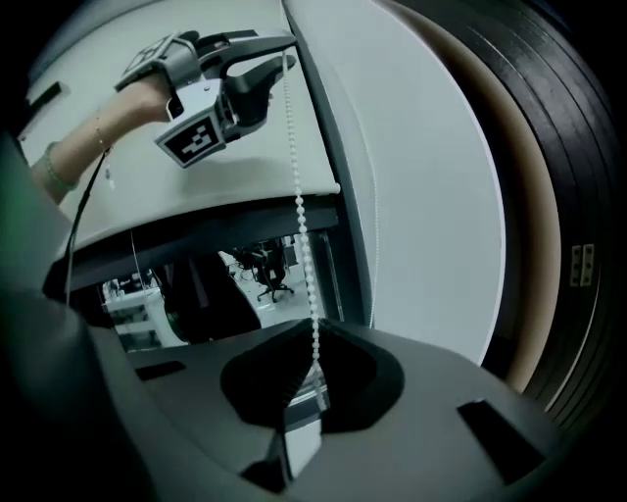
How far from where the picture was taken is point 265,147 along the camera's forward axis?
0.846 feet

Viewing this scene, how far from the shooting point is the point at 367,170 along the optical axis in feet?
0.893

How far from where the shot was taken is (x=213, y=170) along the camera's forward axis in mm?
224

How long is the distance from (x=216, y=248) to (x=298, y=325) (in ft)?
0.795

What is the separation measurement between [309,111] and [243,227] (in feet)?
1.064

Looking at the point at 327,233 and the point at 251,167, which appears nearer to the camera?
the point at 251,167

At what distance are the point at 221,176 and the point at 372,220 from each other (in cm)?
30.8

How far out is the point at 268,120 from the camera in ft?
0.834

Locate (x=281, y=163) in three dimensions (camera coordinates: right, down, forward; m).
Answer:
(-0.067, -0.172, 0.271)

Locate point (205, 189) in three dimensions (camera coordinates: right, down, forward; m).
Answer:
(-0.198, -0.106, 0.222)

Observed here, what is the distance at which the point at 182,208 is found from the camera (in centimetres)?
20.8

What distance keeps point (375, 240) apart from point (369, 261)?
51mm

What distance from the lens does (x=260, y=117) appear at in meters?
0.128

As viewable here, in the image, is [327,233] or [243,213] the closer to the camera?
[243,213]

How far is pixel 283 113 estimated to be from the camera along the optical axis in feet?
0.874

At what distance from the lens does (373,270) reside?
0.318 meters

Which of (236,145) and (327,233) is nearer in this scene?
(236,145)
